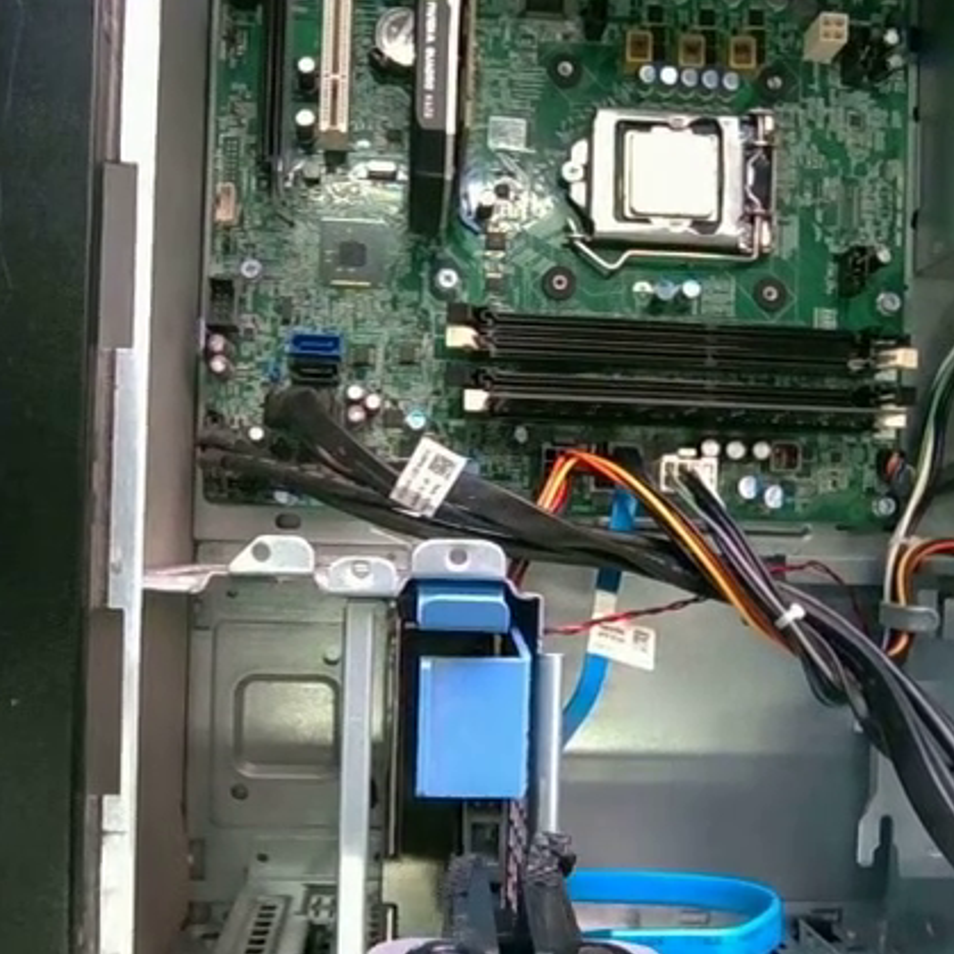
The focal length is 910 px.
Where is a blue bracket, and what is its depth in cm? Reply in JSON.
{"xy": [472, 695], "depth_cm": 16.7}
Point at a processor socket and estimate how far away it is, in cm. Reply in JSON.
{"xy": [663, 181], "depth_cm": 30.7}
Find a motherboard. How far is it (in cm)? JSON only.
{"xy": [531, 221], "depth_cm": 30.9}
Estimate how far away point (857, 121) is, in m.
0.316
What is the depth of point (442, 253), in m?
0.306
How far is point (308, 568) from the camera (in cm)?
16.4
